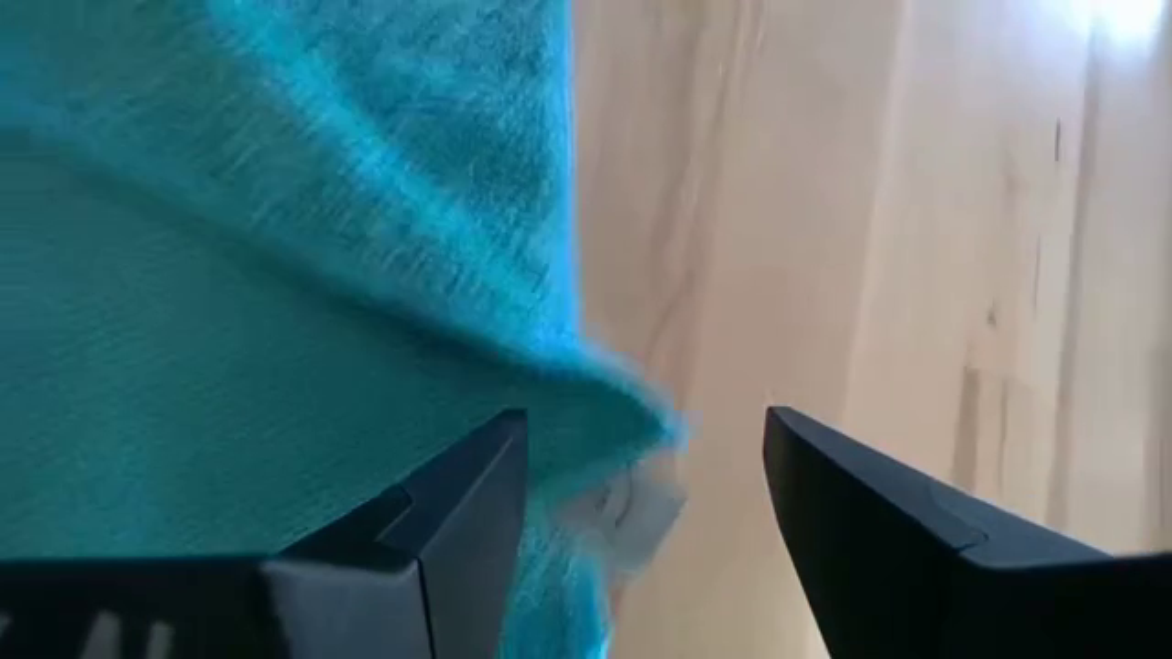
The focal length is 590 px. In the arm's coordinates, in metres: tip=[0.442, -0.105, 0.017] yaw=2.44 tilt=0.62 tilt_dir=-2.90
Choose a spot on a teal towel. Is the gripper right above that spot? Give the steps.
Teal towel: pixel (286, 229)
Going straight down, the gripper lands at: (606, 429)
Error right in the image ≈ -0.063 m
Error up in the image ≈ 0.036 m
Image right, in the arm's axes = (cos(yaw), sin(yaw)) = (cos(2.44), sin(2.44)) = (-0.764, 0.645)
Image up, in the arm's axes = (-sin(yaw), cos(yaw)) = (-0.645, -0.764)
Move = error right * image right + error up * image up = -0.063 * (-0.764, 0.645) + 0.036 * (-0.645, -0.764) = (0.025, -0.068) m
Goal = tip + move = (0.442, -0.105) + (0.025, -0.068) = (0.467, -0.173) m
Length of the move = sqrt(0.025^2 + (-0.068)^2) = 0.072 m
Lined up (within 0.02 m)? 0.072 >= 0.02, so no
